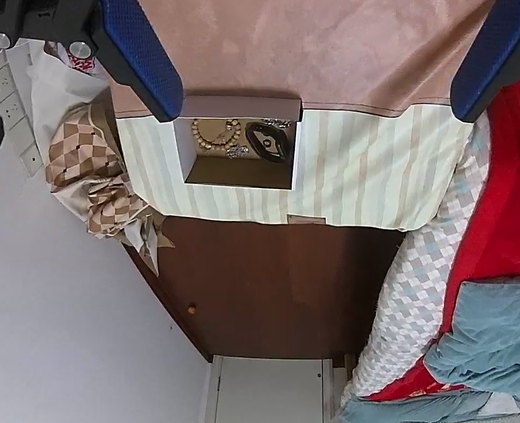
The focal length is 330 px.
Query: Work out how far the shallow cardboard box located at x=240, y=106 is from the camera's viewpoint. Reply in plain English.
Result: Around 43.8 centimetres.
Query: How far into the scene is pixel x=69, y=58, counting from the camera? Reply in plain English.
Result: The depth is 69.0 centimetres.
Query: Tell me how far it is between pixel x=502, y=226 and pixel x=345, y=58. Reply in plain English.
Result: Close to 42.5 centimetres.
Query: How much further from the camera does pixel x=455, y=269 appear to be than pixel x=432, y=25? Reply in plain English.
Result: Pixel x=455, y=269 is farther by 29.1 centimetres.
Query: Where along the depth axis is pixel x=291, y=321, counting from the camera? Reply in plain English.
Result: I'd say 187.9 centimetres.
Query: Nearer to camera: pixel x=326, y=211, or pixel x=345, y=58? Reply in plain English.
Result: Pixel x=345, y=58 is nearer.
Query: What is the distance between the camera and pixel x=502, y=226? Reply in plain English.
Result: Somewhere near 49.1 centimetres.
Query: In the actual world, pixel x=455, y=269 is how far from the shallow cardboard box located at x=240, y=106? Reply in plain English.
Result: Roughly 57.2 centimetres.
